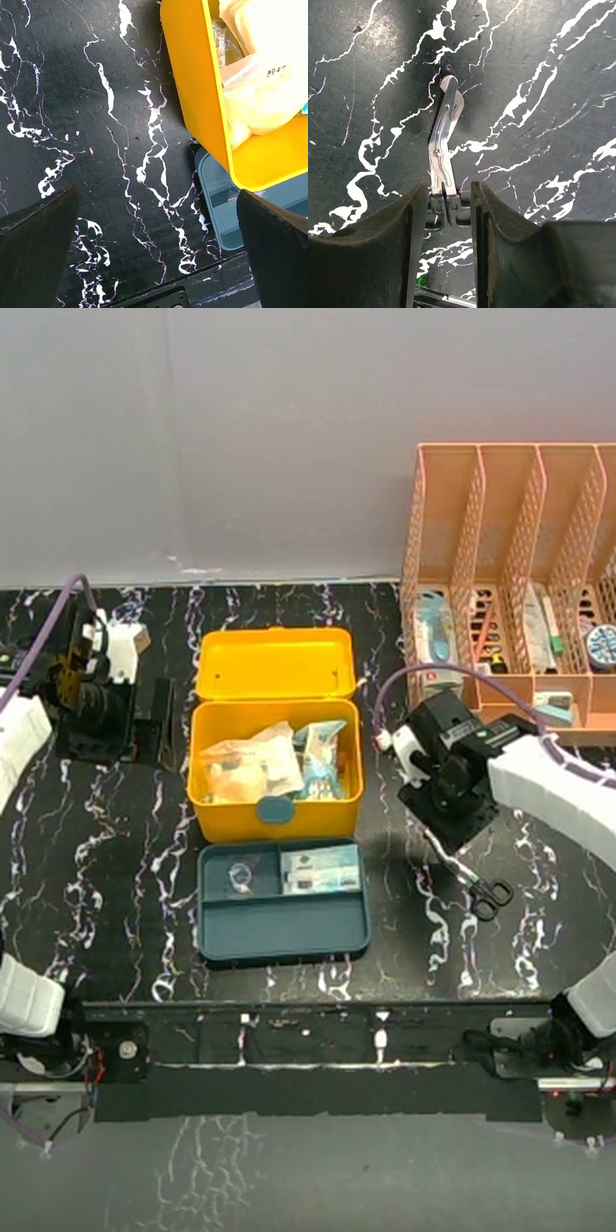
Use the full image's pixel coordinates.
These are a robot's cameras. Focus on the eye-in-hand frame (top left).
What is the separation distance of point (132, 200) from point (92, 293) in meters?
0.158

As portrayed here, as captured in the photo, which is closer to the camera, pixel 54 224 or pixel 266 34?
pixel 54 224

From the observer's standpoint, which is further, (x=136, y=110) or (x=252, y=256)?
(x=136, y=110)

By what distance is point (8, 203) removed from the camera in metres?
0.290

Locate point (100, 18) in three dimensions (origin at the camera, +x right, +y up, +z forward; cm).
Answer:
(-4.9, 12.3, 24.1)

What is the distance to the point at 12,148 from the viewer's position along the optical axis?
0.883 feet

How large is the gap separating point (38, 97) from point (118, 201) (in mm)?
144

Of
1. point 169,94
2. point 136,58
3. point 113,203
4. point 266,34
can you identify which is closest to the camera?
point 266,34

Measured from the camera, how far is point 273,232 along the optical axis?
9.7 cm

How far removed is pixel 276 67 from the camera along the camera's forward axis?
17.3 cm

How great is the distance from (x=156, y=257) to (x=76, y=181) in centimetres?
16.0

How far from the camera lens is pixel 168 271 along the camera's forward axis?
1.248ft

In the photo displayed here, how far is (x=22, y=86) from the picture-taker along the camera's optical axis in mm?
249

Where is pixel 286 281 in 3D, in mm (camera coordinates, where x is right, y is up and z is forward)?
(45, -43, 87)

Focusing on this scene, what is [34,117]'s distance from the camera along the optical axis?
262mm

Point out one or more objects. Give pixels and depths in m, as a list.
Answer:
- teal tray (218, 205): 0.339 m

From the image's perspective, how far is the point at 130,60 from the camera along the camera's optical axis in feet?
0.855

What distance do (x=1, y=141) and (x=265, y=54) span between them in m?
0.247
